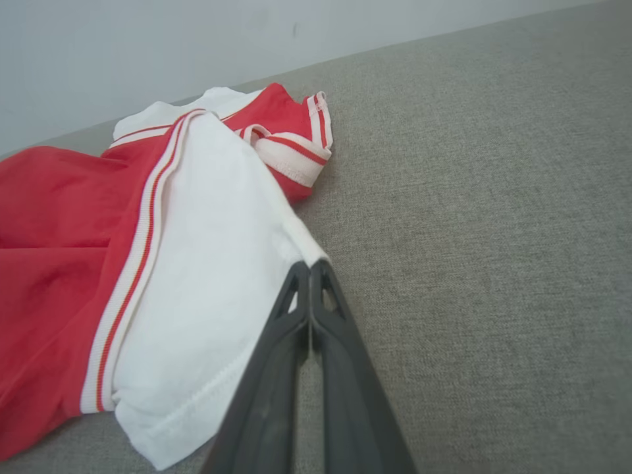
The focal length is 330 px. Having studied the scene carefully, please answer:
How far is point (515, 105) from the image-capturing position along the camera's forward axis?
0.197 meters

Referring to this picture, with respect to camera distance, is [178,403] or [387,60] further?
[387,60]

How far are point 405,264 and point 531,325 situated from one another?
0.053 m

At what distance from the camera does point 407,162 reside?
0.186m

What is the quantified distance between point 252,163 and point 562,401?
5.80 inches

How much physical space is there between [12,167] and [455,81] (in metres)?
0.324

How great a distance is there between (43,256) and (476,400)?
21.7cm

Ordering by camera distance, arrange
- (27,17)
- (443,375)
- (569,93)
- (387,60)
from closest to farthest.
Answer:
1. (443,375)
2. (569,93)
3. (387,60)
4. (27,17)

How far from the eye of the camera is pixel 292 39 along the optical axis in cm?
46.0

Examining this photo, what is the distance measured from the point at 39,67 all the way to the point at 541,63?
2.244 feet

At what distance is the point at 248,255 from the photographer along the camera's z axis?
135mm

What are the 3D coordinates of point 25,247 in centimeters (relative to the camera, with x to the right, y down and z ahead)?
(-17.4, 0.6, 19.0)

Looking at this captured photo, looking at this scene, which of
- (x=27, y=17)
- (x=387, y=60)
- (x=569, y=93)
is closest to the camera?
(x=569, y=93)

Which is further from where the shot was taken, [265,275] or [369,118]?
[369,118]

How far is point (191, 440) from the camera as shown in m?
0.122

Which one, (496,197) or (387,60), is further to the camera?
(387,60)

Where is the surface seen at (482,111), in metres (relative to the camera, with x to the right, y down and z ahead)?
(0.105, -0.079, 0.200)

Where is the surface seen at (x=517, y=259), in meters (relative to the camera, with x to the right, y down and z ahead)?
(0.086, 0.009, 0.136)

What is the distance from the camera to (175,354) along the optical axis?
5.08 inches

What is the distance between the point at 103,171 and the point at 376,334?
22.7 cm

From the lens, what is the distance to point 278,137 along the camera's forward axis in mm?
170

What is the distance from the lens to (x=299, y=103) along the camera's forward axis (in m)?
0.267

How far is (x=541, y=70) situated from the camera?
0.217 metres
